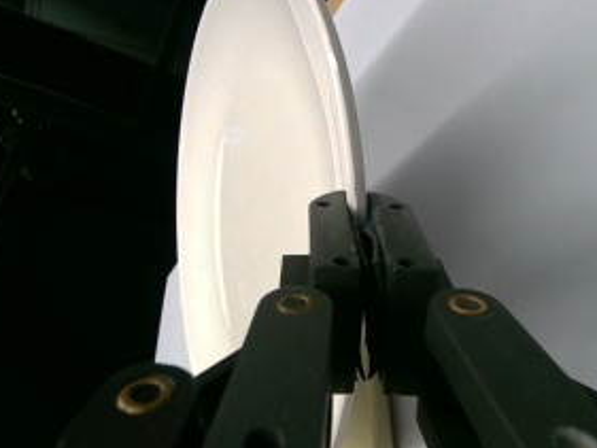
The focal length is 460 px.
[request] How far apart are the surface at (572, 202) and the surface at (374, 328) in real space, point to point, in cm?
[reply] 9.4 centimetres
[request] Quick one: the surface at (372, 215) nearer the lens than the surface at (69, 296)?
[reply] yes
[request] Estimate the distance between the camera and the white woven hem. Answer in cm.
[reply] not in the image
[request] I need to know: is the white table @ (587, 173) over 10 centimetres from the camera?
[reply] yes
